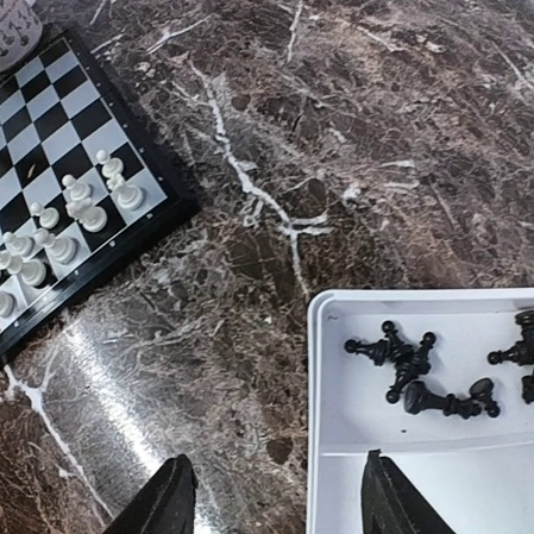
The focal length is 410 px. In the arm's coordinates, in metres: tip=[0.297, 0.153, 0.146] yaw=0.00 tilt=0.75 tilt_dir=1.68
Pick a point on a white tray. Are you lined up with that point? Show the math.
White tray: at (519, 483)
Where the gripper would land if lowered vertically: (303, 428)
Gap right in the image ≈ 0.133 m
Gap up in the image ≈ -0.044 m
Image right, in the arm's axes = (cos(yaw), sin(yaw)) = (cos(0.00), sin(0.00)) = (1.000, 0.000)
Image up, in the arm's axes = (-sin(yaw), cos(yaw)) = (0.000, 1.000)
Move = gap right × image right + gap up × image up = 0.133 × (1.000, 0.000) + (-0.044) × (0.000, 1.000) = (0.133, -0.044) m
Goal = tip + move = (0.297, 0.153) + (0.133, -0.044) = (0.430, 0.109) m
Distance to move = √(0.133² + (-0.044)²) = 0.140 m
Lined up (within 0.02 m)? 0.140 ≥ 0.02, so no
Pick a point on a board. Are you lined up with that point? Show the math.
Board: at (38, 130)
Where the gripper would land if lowered vertically: (303, 428)
Gap right in the image ≈ -0.221 m
Gap up in the image ≈ 0.226 m
Image right, in the arm's axes = (cos(yaw), sin(yaw)) = (cos(0.00), sin(0.00)) = (1.000, 0.000)
Image up, in the arm's axes = (-sin(yaw), cos(yaw)) = (0.000, 1.000)
Move = gap right × image right + gap up × image up = -0.221 × (1.000, 0.000) + 0.226 × (0.000, 1.000) = (-0.221, 0.226) m
Goal = tip + move = (0.297, 0.153) + (-0.221, 0.226) = (0.076, 0.379) m
Distance to move = √((-0.221)² + 0.226²) = 0.316 m
Lined up (within 0.02 m)? 0.316 ≥ 0.02, so no
